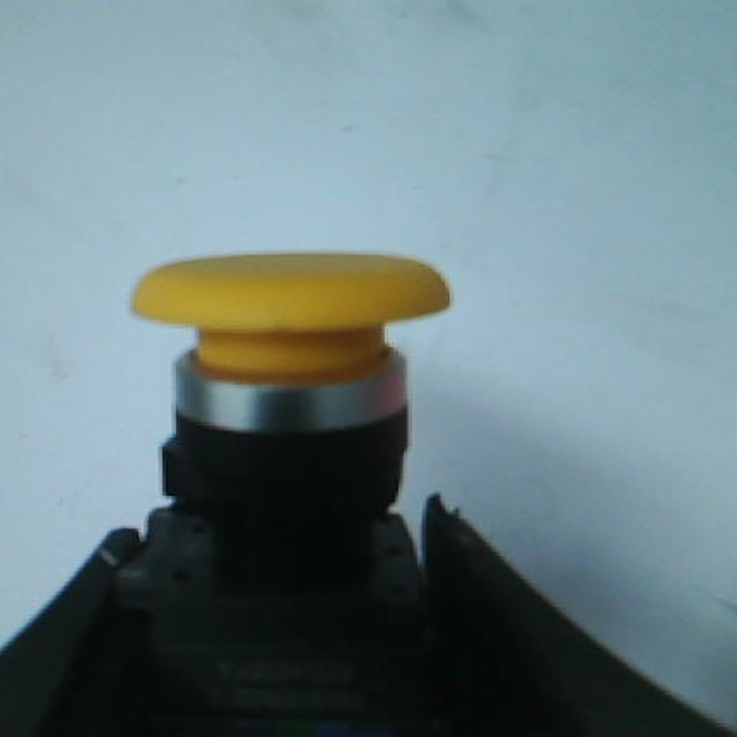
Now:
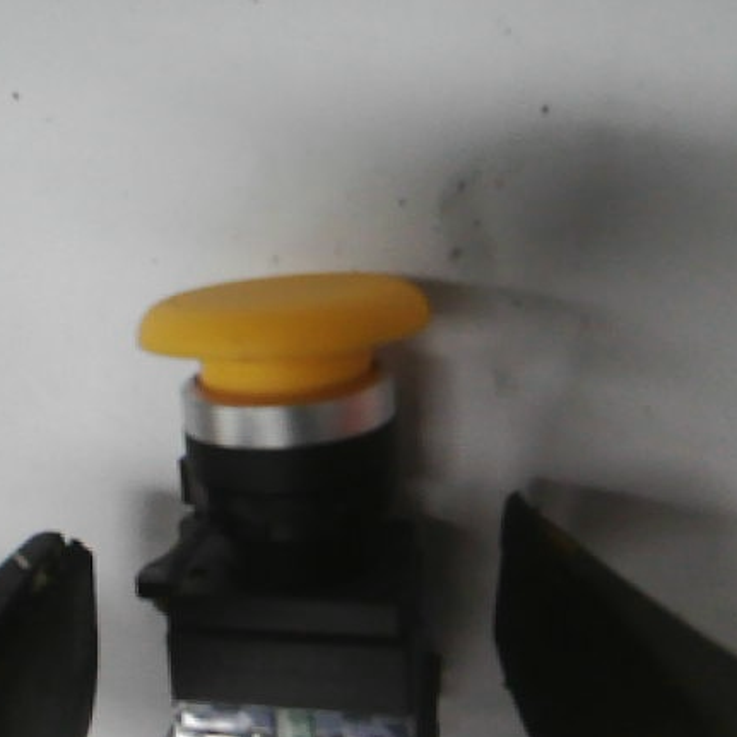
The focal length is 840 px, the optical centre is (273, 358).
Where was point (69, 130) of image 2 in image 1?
[259, 191]
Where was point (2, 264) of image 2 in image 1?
[209, 236]
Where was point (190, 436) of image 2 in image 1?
moved
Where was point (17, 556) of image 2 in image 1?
on the gripper
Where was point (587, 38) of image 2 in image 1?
[472, 220]
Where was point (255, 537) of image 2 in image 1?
moved
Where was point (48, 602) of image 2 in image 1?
on the gripper
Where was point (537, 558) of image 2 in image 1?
on the gripper
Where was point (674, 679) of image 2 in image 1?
on the gripper
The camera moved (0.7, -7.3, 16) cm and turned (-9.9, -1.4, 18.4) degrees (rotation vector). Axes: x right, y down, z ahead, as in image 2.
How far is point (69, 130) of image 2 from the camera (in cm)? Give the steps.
Same point in image 1: (259, 191)
Lens distortion: small
Corrected for the turn = (259, 191) rotated by (9.9, 1.4, -18.4) degrees = (201, 47)
Shift in x = 201 - 69 = 132 px
Pixels from centre = 201 - 273 = -72 px
Depth = (focal length * move right - pixels from centre * move ahead) / shift = (840 * 0.7 - (-72) * 16) / 132 = (588 - (-1152)) / 132 = 1740 / 132 = 13.2 cm
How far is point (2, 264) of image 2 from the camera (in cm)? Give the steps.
Same point in image 1: (209, 236)
Lens distortion: small
Corrected for the turn = (209, 236) rotated by (9.9, 1.4, -18.4) degrees = (167, 110)
Shift in x = 167 - 2 = 165 px
Pixels from centre = 167 - 273 = -106 px
Depth = (focal length * move right - pixels from centre * move ahead) / shift = (840 * 0.7 - (-106) * 16) / 165 = (588 - (-1696)) / 165 = 2284 / 165 = 13.8 cm
